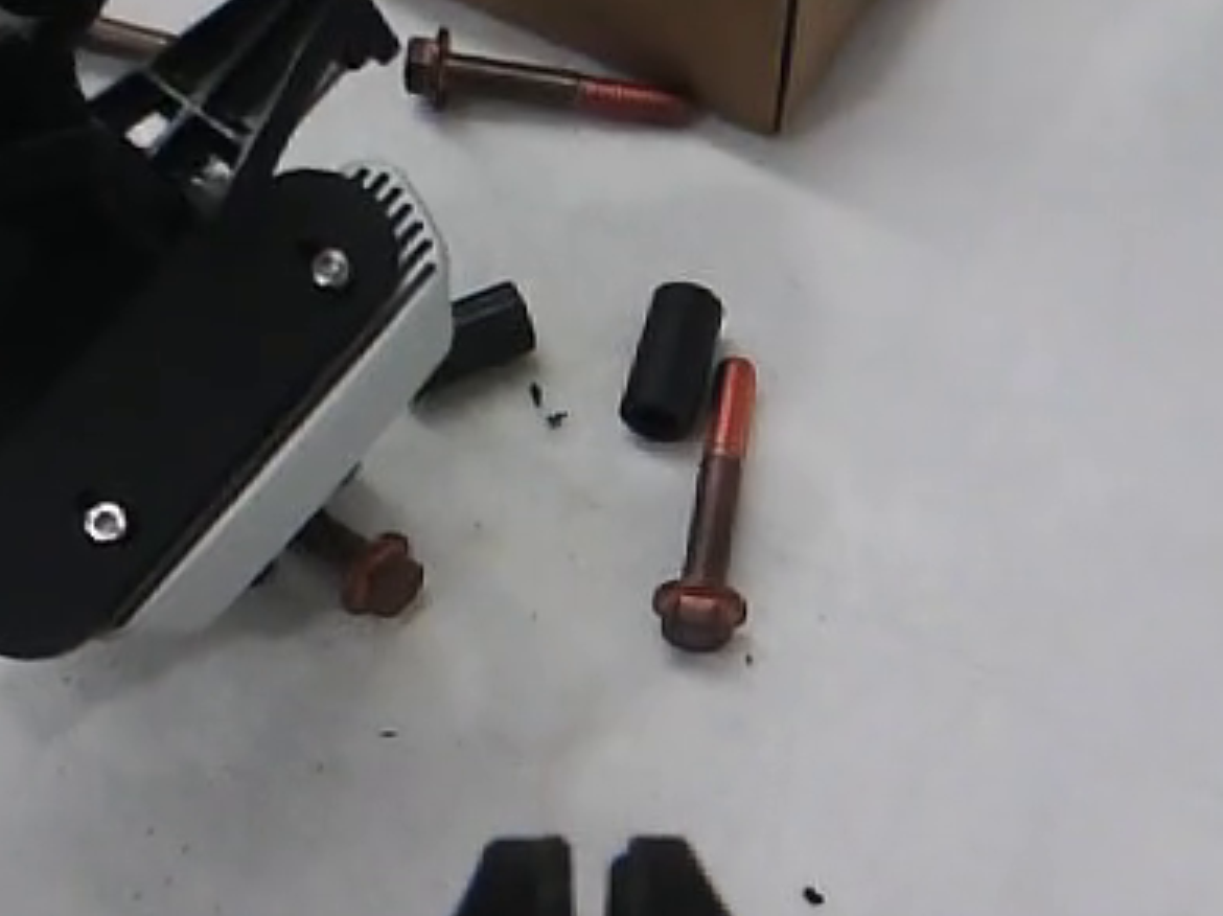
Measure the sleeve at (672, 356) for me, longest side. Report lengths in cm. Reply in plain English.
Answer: In real life, the sleeve at (672, 356) is about 3.9 cm long.
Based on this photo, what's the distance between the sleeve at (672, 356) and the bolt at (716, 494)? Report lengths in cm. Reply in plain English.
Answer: Going straight from the sleeve at (672, 356) to the bolt at (716, 494) covers 3.5 cm.
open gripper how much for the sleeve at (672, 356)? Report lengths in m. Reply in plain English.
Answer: The span of the sleeve at (672, 356) from edge to edge is 0.019 m.
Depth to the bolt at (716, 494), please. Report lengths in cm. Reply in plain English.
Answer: From the viewpoint of this photo, the bolt at (716, 494) is 34.5 cm away.
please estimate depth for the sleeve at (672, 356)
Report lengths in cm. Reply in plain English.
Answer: From the viewpoint of this photo, the sleeve at (672, 356) is 35.5 cm away.
